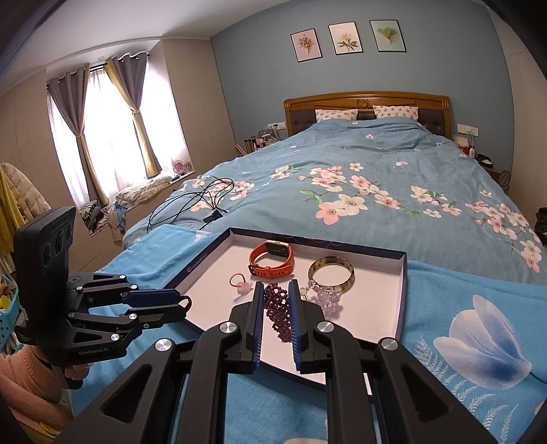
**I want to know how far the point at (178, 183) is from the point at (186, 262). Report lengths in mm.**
Approximately 2210 millimeters

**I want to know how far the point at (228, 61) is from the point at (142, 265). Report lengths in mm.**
Approximately 2953 millimeters

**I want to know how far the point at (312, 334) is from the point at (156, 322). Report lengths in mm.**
Approximately 137 millimeters

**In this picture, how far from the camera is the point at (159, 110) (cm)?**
Approximately 195.9 centimeters

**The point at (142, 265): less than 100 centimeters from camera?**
Yes

